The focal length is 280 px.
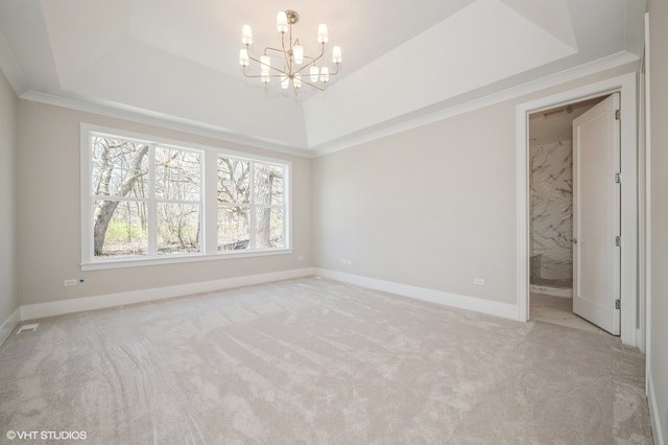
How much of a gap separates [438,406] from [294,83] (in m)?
3.25

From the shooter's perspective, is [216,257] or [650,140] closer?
[650,140]

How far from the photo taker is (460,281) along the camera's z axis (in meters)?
3.85

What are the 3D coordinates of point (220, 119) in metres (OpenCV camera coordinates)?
(-1.81, -1.65, 4.48)

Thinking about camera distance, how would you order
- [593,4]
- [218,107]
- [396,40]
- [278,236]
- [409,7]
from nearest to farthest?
1. [593,4]
2. [409,7]
3. [396,40]
4. [218,107]
5. [278,236]

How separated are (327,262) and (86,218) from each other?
13.2 ft

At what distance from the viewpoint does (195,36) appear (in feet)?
11.0

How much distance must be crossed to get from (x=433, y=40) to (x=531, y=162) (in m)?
4.24

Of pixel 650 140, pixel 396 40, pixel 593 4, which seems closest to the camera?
pixel 650 140

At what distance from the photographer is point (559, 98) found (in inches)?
121

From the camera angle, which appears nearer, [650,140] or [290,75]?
[650,140]

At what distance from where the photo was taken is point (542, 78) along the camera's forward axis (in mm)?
3109

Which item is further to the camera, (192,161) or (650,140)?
(192,161)

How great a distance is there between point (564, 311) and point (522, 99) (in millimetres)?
2773

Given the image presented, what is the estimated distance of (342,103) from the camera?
4.62 meters

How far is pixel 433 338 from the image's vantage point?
9.20 ft

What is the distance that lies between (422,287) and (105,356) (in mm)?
3824

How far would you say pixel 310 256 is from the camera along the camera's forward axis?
6367mm

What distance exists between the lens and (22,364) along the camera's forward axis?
2.31 meters

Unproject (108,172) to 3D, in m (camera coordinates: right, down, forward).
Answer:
(-3.30, -0.72, 4.08)

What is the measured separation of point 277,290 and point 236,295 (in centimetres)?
67

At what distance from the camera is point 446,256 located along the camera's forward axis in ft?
13.2

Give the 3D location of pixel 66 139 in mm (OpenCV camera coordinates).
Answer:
(-3505, -1086, 3660)
